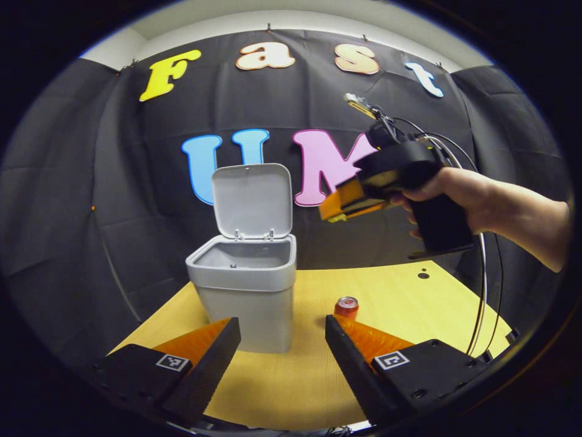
Verify: the wooden table seen at 391,291 has smaller depth from the camera than the spot at pixel 253,173. (Y/N)
Answer:
N.
Verify: the spot at pixel 138,161 has smaller depth from the camera than the spot at pixel 159,235. (Y/N)
Answer:
Y.
I'm wondering how far the spot at pixel 145,113 is from the wooden table seen at 391,291.
Answer:
Approximately 134.2 cm.
How much distance separates the camera from the spot at pixel 364,280?
Answer:
Approximately 70.4 cm.
How much distance separates the camera from the spot at pixel 296,213?
Answer:
Approximately 72.8 cm.
For this image, determine the depth of the spot at pixel 145,113.
Answer:
Approximately 55.9 cm.
What's the camera depth reading for the spot at pixel 128,309?
Answer:
Approximately 58.8 cm.
